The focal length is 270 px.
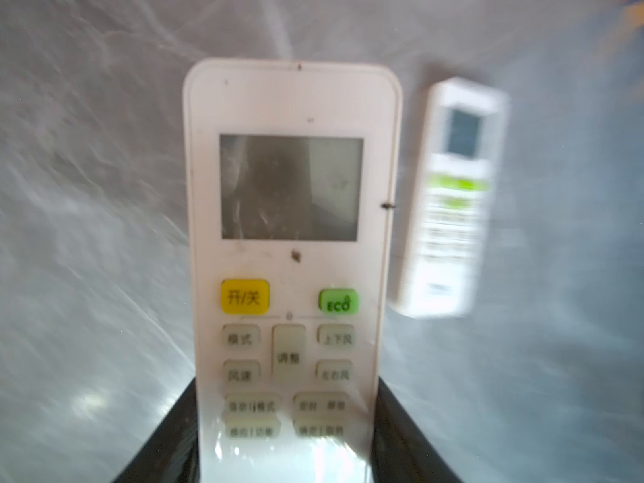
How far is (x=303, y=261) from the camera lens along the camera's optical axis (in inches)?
2.91

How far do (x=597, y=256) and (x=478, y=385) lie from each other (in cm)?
16.3

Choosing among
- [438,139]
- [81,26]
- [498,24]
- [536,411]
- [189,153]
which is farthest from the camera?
[536,411]

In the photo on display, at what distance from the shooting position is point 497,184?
0.728 feet

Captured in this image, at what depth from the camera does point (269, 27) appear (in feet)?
0.448

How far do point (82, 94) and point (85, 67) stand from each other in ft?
0.036

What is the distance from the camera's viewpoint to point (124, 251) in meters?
0.124

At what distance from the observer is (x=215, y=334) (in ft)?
0.239

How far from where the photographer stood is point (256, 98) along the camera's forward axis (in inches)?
2.54

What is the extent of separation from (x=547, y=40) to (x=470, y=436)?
0.301 metres

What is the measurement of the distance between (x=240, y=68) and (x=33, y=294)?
0.461ft

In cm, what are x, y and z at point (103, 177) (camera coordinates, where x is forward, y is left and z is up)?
(11.6, 10.5, 2.8)

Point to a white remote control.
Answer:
[291,188]

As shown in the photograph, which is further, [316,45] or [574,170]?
[574,170]

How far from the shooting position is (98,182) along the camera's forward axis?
11.5cm

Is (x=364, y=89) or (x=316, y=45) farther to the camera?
(x=316, y=45)

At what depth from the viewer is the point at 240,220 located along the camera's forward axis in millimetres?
69

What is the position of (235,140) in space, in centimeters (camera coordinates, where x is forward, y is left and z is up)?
(6.5, 2.2, 2.4)
